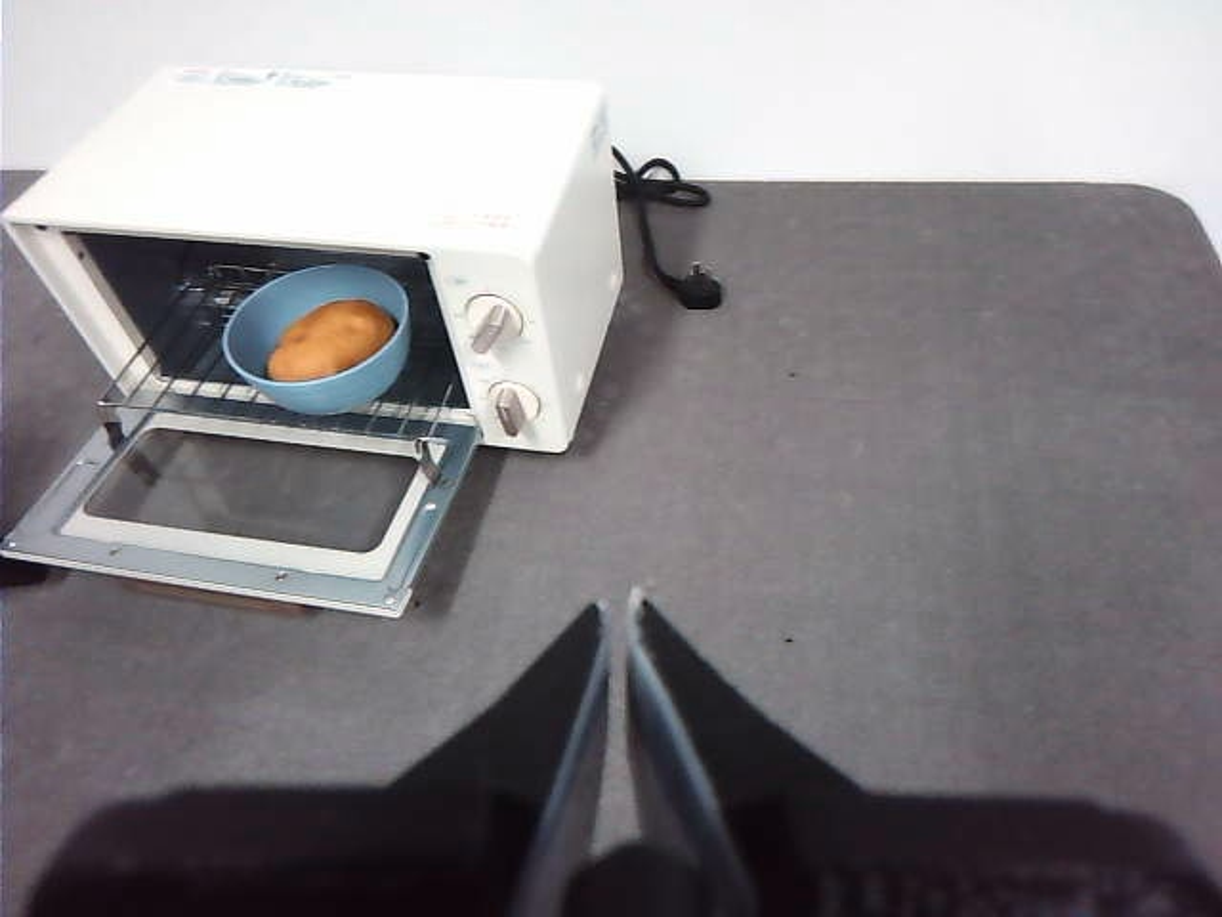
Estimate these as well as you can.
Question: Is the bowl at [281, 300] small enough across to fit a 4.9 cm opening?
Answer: No

